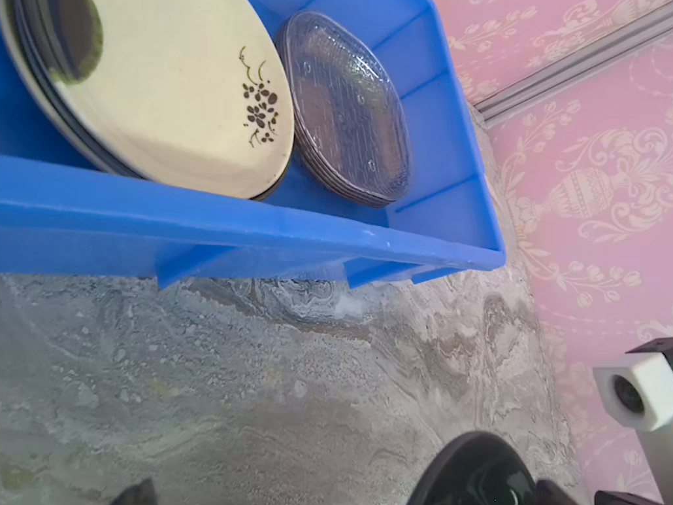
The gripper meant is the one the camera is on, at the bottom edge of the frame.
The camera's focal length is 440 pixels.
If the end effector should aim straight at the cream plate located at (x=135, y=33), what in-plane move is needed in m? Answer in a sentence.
Move the gripper 0.107 metres left and 0.081 metres up.

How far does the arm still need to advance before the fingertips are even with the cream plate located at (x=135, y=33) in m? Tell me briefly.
Around 0.189 metres forward.

